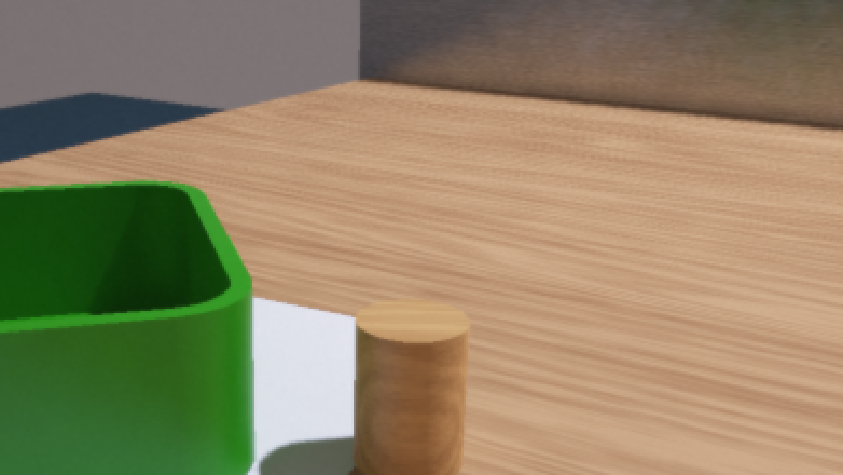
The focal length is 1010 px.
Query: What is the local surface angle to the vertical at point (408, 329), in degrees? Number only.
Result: 90
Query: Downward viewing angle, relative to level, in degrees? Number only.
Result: 17
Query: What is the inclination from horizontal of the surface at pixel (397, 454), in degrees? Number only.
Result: 90
